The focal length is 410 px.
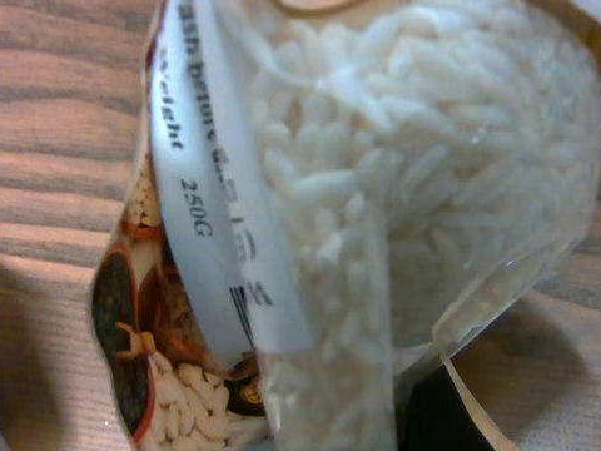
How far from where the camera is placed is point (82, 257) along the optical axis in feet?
0.383

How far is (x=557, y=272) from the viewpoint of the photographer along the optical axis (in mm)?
93

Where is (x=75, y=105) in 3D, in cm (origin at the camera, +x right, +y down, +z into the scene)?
(-5.3, -2.9, 10.2)

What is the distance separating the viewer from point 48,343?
130mm

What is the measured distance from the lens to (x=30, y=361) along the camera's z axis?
0.133 m

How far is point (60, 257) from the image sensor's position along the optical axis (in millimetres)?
118

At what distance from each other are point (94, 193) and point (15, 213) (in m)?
0.025

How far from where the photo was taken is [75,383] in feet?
0.438

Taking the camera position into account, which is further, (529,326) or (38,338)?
(38,338)

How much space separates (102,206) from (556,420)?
13.7 cm

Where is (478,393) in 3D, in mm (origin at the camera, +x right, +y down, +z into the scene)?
(50, 47, 109)

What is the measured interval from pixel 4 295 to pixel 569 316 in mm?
157

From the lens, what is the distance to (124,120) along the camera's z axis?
0.332ft

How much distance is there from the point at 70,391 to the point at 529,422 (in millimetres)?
140

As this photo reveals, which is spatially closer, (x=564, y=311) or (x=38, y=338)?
(x=564, y=311)

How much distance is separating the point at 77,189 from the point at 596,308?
0.136m

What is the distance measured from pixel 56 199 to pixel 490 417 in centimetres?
13.2

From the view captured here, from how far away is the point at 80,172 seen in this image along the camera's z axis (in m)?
0.108

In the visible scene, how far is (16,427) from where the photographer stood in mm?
145

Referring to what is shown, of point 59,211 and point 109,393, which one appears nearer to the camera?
point 59,211

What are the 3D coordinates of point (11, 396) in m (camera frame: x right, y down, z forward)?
(-0.093, 0.055, 0.140)
